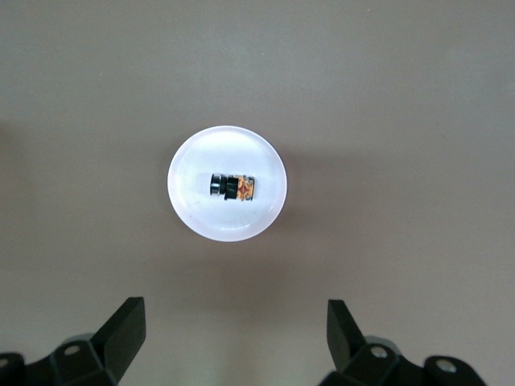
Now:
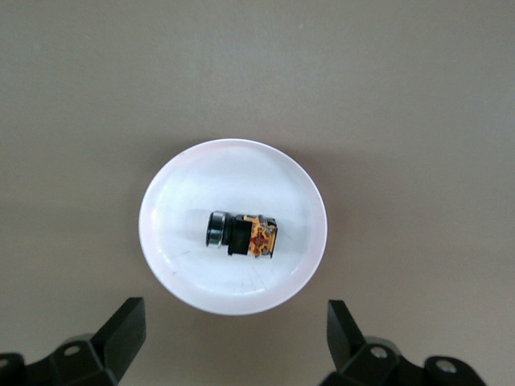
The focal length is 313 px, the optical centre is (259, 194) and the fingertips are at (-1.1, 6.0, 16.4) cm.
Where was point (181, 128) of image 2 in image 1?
[190, 121]
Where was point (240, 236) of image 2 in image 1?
[231, 187]
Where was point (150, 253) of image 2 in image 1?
[175, 203]
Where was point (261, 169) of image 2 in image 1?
[243, 145]
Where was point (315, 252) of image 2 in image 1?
[280, 198]
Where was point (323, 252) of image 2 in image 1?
[285, 196]
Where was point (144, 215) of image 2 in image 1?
[170, 178]
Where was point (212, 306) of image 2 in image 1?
[216, 236]
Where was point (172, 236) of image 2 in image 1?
[188, 191]
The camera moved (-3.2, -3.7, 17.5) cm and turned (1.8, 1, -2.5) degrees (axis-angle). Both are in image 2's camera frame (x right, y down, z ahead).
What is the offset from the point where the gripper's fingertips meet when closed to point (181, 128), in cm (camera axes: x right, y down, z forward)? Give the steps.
In image 1: (190, 121)
Lens distortion: small
With the camera's turn undone = (190, 121) rotated by (-1.8, -1, 2.5) degrees = (188, 128)
Parallax in x = 188 − 181 = 7 px, too small to triangulate
Depth ≈ 30.2 cm
Right of the camera = (x − centre x) × depth / focal length = (181 − 259) × 30.2 / 313 = -7.5 cm
Down from the camera = (y − centre y) × depth / focal length = (128 − 194) × 30.2 / 313 = -6.4 cm
Offset = (right, down, depth) − fingertips = (-7.5, -6.4, 30.2) − (-1.1, 6.0, 16.4) = (-6.4, -12.4, 13.8) cm
Would closing now pinch that exact spot? no
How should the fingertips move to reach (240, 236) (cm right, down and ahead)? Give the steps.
In image 1: (231, 187)
Lens distortion: small
With the camera's turn undone = (231, 187) rotated by (-1.8, -1, 2.5) degrees = (226, 195)
Parallax in y = 195 − 236 = -41 px
Pixels from centre = 195 − 194 = 1 px
Depth = (focal length × move down − pixels from centre × move ahead) / parallax = (313 × (-3.7) − 1 × 17.5) / (-41) = (-1158.1 − 17.5) / (-41) = -1175.6 / (-41) = 28.7 cm
Right of the camera = (x − centre x) × depth / focal length = (240 − 259) × 28.7 / 313 = -1.7 cm
Down from the camera = (y − centre y) × depth / focal length = (236 − 194) × 28.7 / 313 = 3.9 cm
Offset = (right, down, depth) − fingertips = (-1.7, 3.9, 28.7) − (-1.1, 6.0, 16.4) = (-0.6, -2.1, 12.3) cm
Would closing now pinch that exact spot? no
